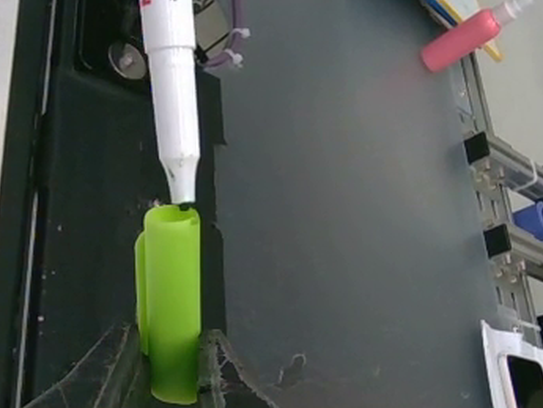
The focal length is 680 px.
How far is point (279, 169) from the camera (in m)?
0.547
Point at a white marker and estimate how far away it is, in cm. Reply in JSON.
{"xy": [170, 112], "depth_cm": 12.9}
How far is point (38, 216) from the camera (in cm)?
39.5
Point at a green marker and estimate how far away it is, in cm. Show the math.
Location: (170, 232)
Edges: (168, 205), (168, 402)
Size in the image = 402 − 205 = 197 px
Real size ≈ 4.1 cm
Depth = focal length × real size / size in the image = 680 × 4.1 / 197 = 14.2 cm
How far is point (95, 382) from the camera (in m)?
0.107
